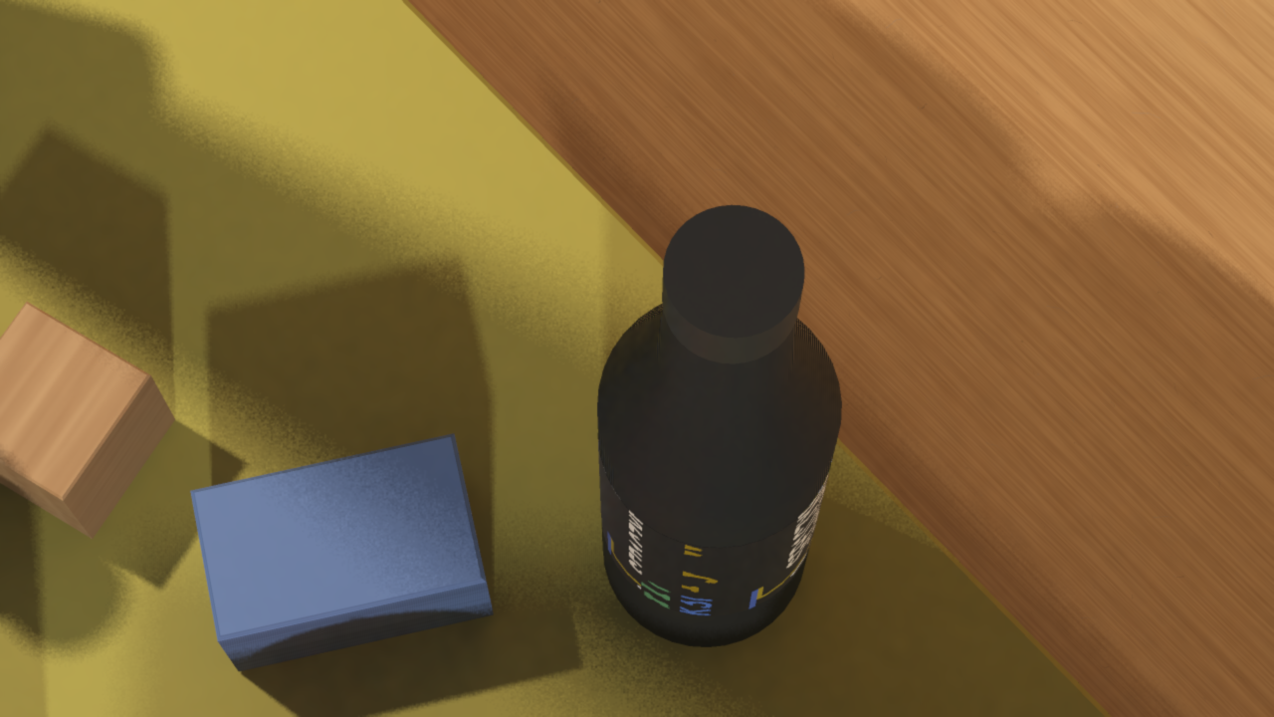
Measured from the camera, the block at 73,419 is 73.6 cm away.
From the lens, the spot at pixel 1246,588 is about 101.8 cm away.
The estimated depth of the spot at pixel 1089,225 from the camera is 89.9 cm.
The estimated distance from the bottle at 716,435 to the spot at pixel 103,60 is 30.8 cm.
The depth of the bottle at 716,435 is 60.1 cm.
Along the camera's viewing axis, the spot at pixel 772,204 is 115.6 cm out.
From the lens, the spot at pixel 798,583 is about 75.7 cm away.
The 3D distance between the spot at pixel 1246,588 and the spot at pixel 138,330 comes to 46.2 cm.
